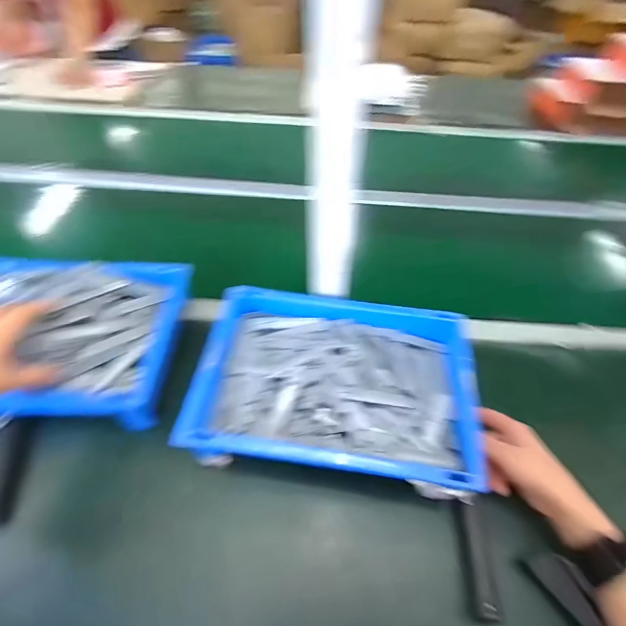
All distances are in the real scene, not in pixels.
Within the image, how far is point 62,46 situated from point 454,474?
188.6cm

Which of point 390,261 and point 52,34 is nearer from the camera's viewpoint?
point 390,261

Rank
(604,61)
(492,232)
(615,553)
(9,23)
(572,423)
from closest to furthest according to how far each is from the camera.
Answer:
(615,553) → (572,423) → (492,232) → (604,61) → (9,23)

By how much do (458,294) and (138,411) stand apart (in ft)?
2.626

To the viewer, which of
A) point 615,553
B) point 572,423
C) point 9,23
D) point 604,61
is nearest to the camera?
point 615,553

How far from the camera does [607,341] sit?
609 millimetres

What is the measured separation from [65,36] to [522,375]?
1.844 metres

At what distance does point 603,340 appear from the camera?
0.610 m

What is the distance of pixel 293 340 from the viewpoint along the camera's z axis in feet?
1.548

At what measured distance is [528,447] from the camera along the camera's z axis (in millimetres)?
388

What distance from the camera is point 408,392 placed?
0.423 metres

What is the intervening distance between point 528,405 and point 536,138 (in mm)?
1055

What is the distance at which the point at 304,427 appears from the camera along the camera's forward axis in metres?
0.404

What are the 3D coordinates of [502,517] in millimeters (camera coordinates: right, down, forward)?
(202, 218, 381)

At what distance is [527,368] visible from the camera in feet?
1.633

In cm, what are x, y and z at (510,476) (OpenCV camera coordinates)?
(21.5, 17.8, 39.0)

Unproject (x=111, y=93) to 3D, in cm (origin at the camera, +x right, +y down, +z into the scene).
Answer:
(-76.6, -83.1, 135.8)

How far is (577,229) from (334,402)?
0.611 meters

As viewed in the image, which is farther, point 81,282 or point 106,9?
point 106,9

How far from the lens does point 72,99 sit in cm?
132.1

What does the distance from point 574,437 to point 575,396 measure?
0.058 metres

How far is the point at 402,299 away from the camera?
1009 millimetres

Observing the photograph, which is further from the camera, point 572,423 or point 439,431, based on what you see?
point 572,423
